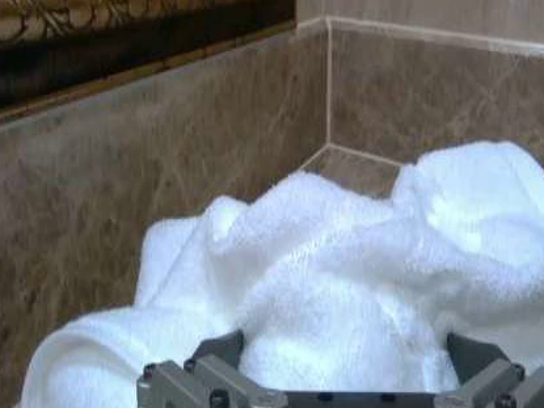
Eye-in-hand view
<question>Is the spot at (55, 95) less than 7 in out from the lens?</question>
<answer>No</answer>
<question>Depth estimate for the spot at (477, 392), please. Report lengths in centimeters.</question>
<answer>12.8 cm</answer>
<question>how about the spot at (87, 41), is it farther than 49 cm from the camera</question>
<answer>No</answer>
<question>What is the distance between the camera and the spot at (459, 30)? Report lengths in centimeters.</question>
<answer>44.2 cm</answer>
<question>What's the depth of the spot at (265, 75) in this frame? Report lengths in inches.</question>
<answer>16.6 in</answer>
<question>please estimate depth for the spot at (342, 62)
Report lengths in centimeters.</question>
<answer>51.6 cm</answer>
